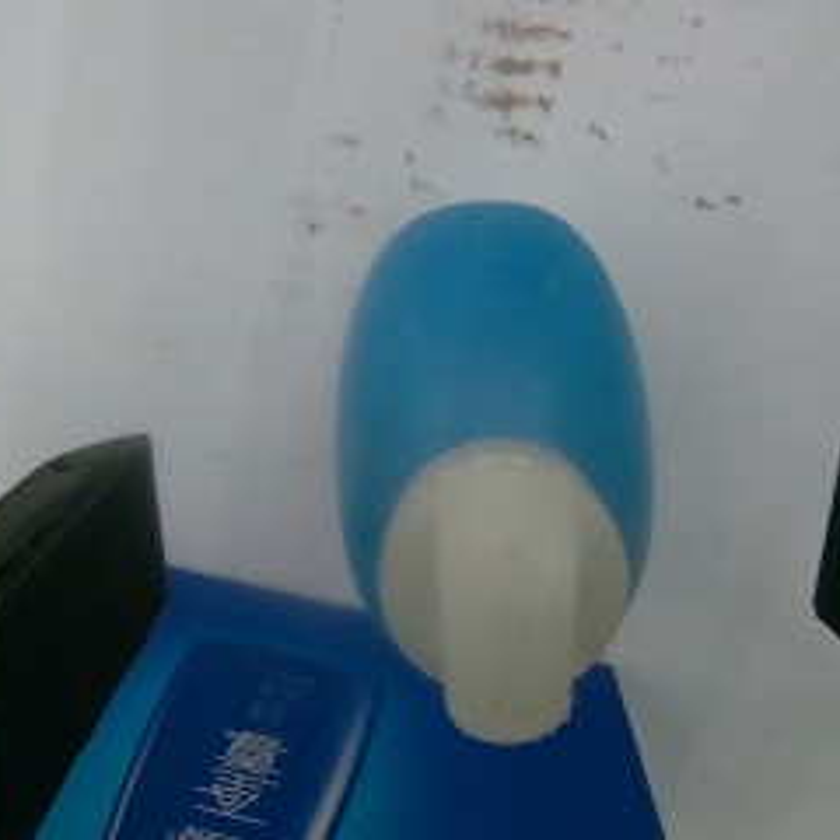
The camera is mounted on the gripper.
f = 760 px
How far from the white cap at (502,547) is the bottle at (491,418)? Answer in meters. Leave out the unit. 0.021
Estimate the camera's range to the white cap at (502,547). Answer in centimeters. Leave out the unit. 9.4
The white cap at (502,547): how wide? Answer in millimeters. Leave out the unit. 31
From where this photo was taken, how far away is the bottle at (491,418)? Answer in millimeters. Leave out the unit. 107
